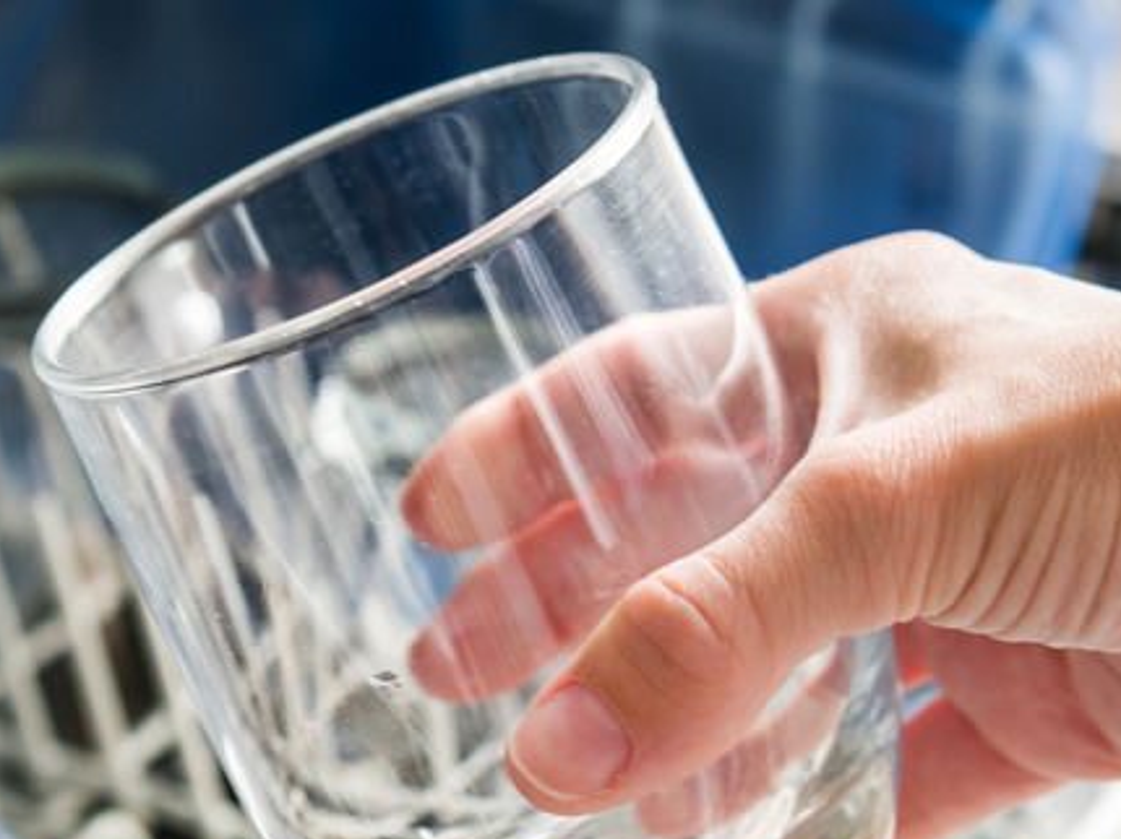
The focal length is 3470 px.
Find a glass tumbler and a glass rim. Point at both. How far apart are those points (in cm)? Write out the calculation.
Glass tumbler: at (465, 540), depth: about 37.4 cm
Glass rim: at (371, 293), depth: about 35.0 cm
Difference across the image: about 2.6 cm
Depth difference = 37.4 - 35.0 = 2.4 cm
Straight-line distance = sqrt(difference across the image^2 + depth difference^2) = sqrt(2.6^2 + 2.4^2) = 3.5 cm
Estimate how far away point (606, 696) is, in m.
0.374
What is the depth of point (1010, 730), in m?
0.487
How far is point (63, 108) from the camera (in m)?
0.697
